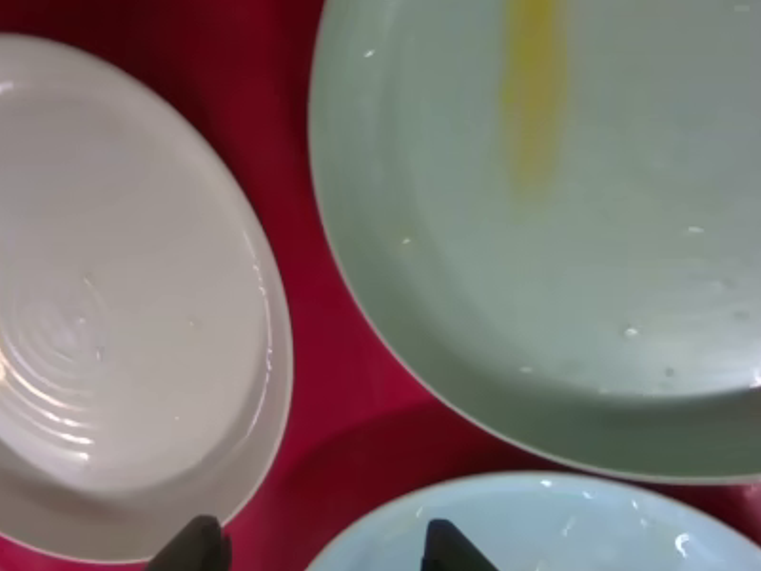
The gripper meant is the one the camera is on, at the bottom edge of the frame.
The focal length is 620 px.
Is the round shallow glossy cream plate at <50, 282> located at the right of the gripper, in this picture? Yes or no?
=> No.
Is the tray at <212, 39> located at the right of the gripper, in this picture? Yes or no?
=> No.
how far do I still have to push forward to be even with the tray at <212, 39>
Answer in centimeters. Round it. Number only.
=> 14
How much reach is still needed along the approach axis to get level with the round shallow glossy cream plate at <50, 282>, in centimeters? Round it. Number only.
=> 15
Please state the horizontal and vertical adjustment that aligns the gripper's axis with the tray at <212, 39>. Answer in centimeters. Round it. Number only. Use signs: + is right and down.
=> (-3, -7)
